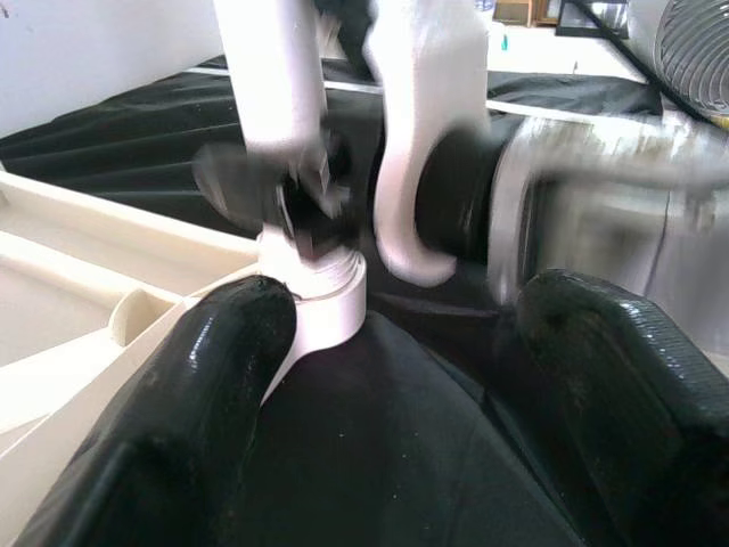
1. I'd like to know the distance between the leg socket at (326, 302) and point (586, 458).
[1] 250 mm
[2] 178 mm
[2] 178 mm
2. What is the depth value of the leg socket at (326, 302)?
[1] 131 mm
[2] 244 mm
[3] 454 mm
[2] 244 mm
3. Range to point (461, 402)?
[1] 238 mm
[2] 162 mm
[1] 238 mm
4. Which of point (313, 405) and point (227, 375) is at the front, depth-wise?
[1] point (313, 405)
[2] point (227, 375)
[2] point (227, 375)
